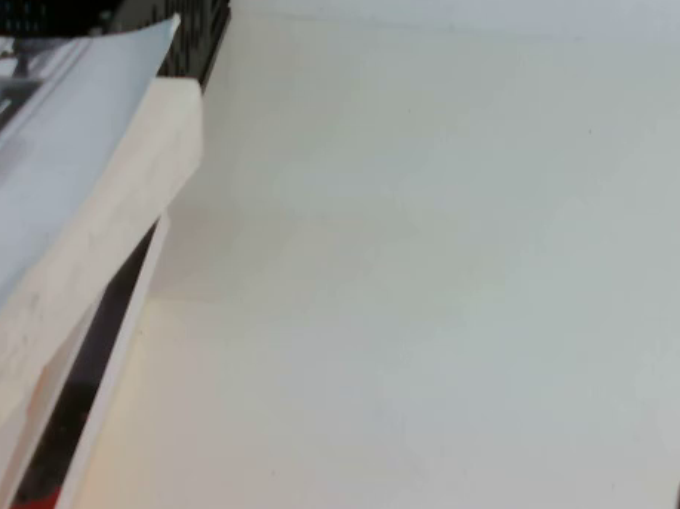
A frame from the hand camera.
Next: the spot at pixel <297, 108> or the spot at pixel <308, 247>, which is closer to the camera?

spot at pixel <308, 247>

Identify the one closer to the camera: the spot at pixel <488, 151> or the spot at pixel <433, 497>.

spot at pixel <433, 497>

Not the pixel distance, the real one: how far is the spot at pixel <196, 56> from the spot at pixel <433, 497>? (Unit: mm) A rough figure will do. Just the number.

278

Tell me the distance from the viewpoint to the spot at pixel <643, 150>. (Unit: mm) A rough figure will do. Just the number.

485

How far is it from the spot at pixel <488, 151> over to the spot at pixel <308, 247>? (Unit: mm) A rough figure will do. Just the number.

127

How far is the spot at pixel <209, 159> away from the spot at pixel <297, 108>? (Unit: mm) A rough figure will do. Just the number.

67

Quick one: depth of the spot at pixel <196, 56>? (Unit: mm) A rough figure will do. Just the number.

480

